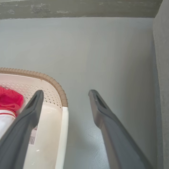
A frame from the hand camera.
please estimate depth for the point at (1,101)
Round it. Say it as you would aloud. Twenty-five centimetres
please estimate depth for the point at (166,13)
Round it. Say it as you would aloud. Twenty-four centimetres
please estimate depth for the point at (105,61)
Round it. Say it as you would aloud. Thirty-six centimetres
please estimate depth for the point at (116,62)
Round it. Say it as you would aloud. Thirty-six centimetres
